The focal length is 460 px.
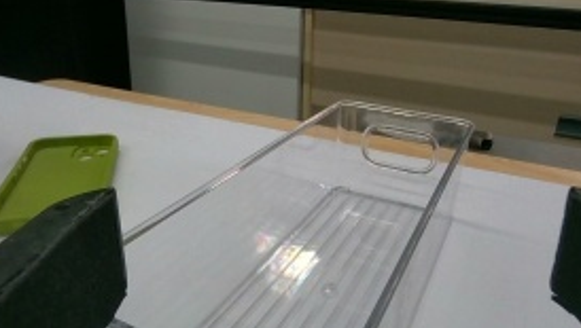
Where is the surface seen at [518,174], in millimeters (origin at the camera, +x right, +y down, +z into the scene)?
(225, 11, 449)

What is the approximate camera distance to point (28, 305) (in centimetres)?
6.2

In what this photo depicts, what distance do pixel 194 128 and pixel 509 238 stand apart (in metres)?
0.331

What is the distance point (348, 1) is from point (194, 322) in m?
1.039

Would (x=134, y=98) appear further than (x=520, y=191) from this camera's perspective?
Yes

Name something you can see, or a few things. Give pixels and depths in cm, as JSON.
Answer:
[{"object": "tray", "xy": [317, 280], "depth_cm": 26.4}]

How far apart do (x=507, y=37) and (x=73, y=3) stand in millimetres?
1340

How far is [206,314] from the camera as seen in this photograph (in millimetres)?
233

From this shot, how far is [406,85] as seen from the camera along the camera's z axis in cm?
148.2

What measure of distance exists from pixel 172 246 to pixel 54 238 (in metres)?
0.130

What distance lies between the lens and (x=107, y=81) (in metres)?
1.675

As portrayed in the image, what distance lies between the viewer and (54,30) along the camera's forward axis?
148.3cm

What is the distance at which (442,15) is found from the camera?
1.051m

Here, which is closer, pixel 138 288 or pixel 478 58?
pixel 138 288

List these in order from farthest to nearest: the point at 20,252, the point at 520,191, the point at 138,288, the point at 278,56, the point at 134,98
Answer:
the point at 278,56 > the point at 134,98 > the point at 520,191 > the point at 138,288 > the point at 20,252

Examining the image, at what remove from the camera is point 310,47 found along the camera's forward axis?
1.579 metres

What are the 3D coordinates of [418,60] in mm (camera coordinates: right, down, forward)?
(400, -323, 1433)

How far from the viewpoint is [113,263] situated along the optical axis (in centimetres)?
8.9
